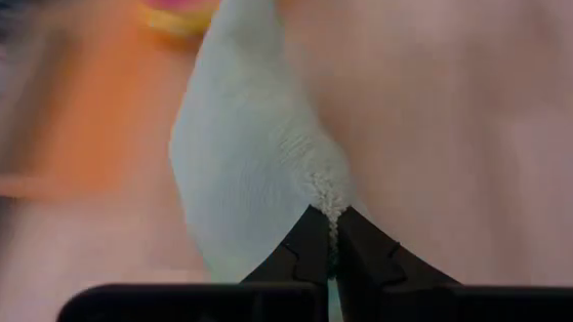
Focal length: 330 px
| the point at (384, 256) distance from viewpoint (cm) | 7 |
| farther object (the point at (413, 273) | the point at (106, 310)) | point at (413, 273) |
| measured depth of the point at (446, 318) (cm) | 4 |
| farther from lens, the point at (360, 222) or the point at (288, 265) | point at (360, 222) |
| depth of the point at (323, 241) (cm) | 8 |
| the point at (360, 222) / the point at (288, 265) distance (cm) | 3 |
